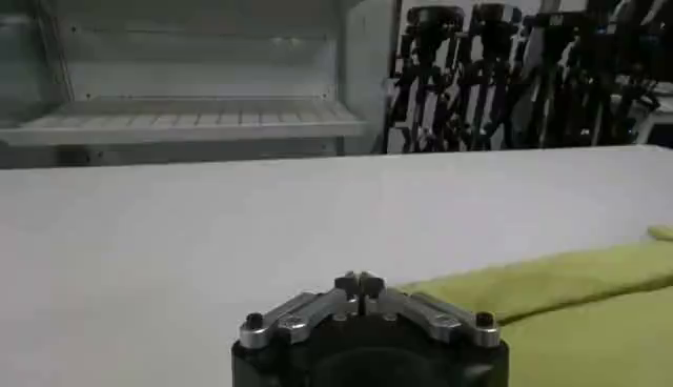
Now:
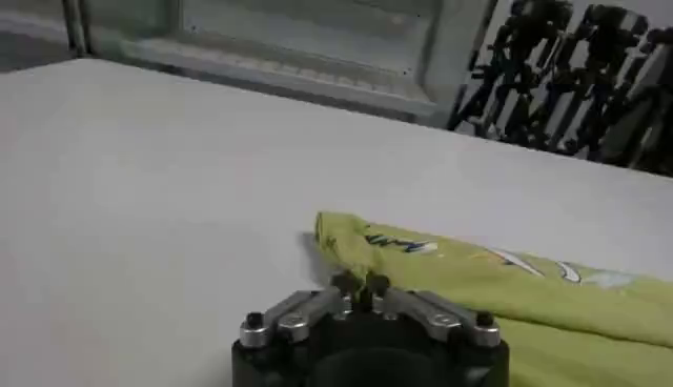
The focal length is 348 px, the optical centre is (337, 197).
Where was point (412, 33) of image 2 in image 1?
[321, 56]
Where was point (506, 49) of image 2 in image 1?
[413, 56]
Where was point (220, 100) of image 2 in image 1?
[149, 185]
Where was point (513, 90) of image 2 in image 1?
[431, 92]
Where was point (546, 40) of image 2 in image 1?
[447, 42]
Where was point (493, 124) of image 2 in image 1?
[420, 127]
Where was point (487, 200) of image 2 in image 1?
[461, 224]
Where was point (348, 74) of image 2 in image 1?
[270, 109]
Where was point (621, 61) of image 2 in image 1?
[509, 47]
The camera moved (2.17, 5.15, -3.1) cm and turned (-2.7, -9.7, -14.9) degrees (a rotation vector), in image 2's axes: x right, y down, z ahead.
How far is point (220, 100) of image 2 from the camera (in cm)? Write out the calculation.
Same point in image 1: (149, 185)
Lens distortion: small
Corrected for the turn = (149, 185) rotated by (2.7, 9.7, 14.9) degrees = (229, 132)
Disparity in y = 132 - 100 = 32 px
Pixels from centre = 132 - 197 = -65 px
Depth = (focal length · move down - pixels from centre · move ahead) / disparity = (348 · 5.15 - (-65) · (-3.1)) / 32 = (1792.2 - 201.5) / 32 = 1590.7 / 32 = 49.7 cm
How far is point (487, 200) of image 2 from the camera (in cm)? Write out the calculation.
Same point in image 1: (461, 224)
Lens distortion: small
Corrected for the turn = (461, 224) rotated by (2.7, 9.7, 14.9) degrees = (521, 250)
Disparity in y = 250 - 200 = 50 px
Pixels from centre = 250 - 197 = 53 px
Depth = (focal length · move down - pixels from centre · move ahead) / disparity = (348 · 5.15 - 53 · (-3.1)) / 50 = (1792.2 - (-164.3)) / 50 = 1956.5 / 50 = 39.1 cm
